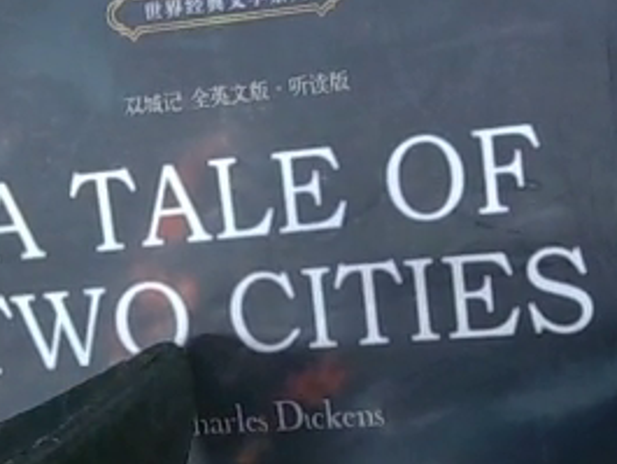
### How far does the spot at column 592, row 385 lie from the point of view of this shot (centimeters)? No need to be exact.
14cm

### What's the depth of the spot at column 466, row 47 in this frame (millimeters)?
139mm

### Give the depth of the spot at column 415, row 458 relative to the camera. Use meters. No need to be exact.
0.14m

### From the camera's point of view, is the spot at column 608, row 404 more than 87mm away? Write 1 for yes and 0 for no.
1

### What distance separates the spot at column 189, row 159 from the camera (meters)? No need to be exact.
0.15m

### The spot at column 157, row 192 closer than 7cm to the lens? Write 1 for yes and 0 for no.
0

